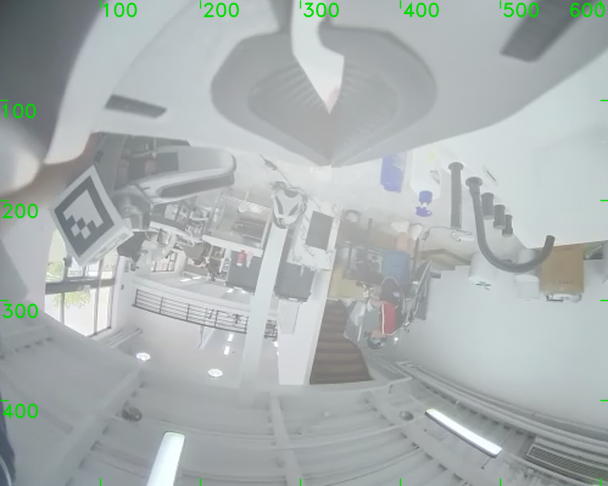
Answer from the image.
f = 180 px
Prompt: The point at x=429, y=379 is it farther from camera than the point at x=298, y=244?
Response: yep

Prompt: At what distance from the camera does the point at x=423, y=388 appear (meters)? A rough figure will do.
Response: 2.6m

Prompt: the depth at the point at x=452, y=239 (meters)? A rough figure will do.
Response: 2.2m

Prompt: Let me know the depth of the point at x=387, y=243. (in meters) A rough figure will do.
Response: 2.9m

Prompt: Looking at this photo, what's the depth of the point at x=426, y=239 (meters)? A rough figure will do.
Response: 2.3m

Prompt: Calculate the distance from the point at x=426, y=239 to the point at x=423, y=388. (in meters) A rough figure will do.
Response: 3.1m

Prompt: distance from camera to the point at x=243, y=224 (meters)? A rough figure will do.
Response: 2.7m

